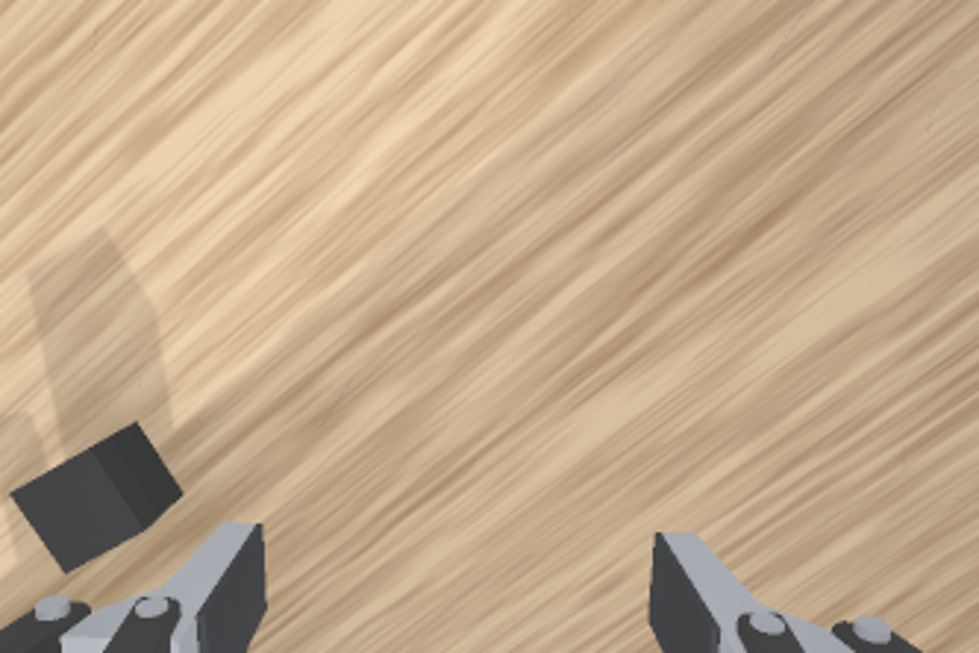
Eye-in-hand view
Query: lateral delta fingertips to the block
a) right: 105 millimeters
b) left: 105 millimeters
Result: b) left: 105 millimeters
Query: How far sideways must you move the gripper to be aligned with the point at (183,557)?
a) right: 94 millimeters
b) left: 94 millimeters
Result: b) left: 94 millimeters
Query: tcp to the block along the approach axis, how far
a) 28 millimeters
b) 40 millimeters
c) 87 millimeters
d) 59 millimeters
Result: d) 59 millimeters
